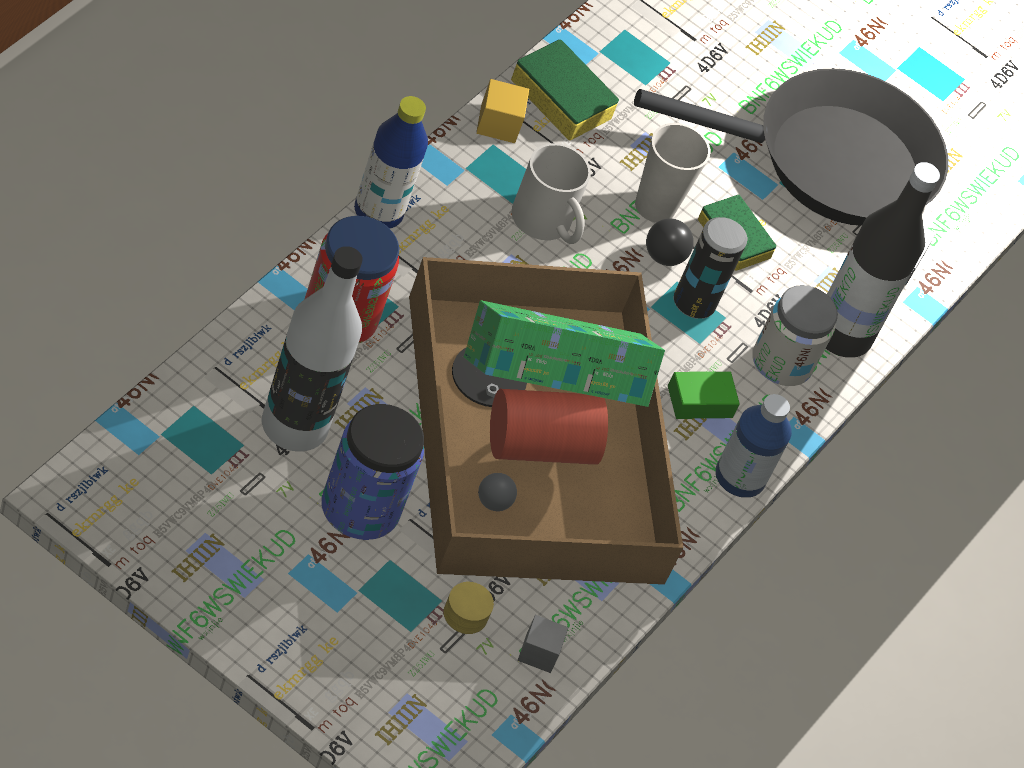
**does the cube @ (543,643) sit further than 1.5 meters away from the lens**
yes

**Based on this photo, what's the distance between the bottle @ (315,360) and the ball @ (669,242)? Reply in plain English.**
The estimated distance from the ball @ (669,242) to the bottle @ (315,360) is 0.56 meters.

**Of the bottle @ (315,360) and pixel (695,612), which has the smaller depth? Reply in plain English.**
Between pixel (695,612) and the bottle @ (315,360), the nearer to the camera turns out to be the bottle @ (315,360).

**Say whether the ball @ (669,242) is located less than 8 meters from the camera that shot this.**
yes

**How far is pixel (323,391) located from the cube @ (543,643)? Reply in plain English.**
A straight line from pixel (323,391) to the cube @ (543,643) would be 0.36 meters long.

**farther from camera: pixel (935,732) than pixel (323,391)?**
yes

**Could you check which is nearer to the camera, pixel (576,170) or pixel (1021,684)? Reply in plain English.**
Of pixel (576,170) and pixel (1021,684), the one in front from the camera's view is pixel (576,170).

